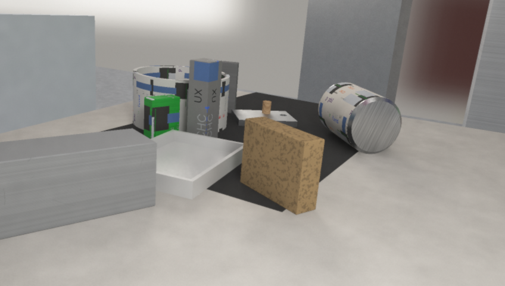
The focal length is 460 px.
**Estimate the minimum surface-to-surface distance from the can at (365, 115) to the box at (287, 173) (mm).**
154

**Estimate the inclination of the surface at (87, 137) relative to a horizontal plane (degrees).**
0

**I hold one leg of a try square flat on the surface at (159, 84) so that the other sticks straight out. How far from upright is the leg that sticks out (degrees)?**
90

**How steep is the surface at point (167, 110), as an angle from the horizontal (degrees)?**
90

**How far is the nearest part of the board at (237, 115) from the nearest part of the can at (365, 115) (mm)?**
35

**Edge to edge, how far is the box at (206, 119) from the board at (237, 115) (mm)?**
88

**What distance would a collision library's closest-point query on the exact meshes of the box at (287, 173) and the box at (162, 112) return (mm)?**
146

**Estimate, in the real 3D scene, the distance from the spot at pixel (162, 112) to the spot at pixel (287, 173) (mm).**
213

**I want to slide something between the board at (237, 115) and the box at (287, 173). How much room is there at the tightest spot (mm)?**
208

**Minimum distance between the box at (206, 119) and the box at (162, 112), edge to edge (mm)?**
13

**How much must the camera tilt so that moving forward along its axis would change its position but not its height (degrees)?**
17

